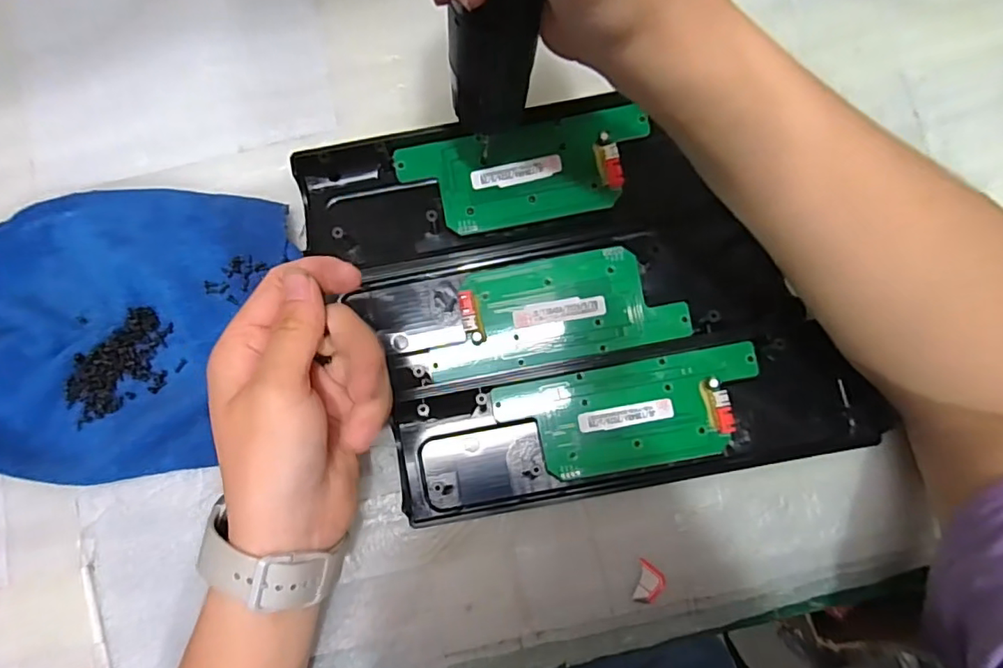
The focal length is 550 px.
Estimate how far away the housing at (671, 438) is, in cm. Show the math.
Endpoints: (398, 467), (867, 382)
True span ≈ 25.2 cm
Apparent span = √((867 − 398)² + (467 − 382)²) = 477 px
Depth = focal length × true span ÷ apparent span = 550 × 25.2 ÷ 477 = 29.1 cm
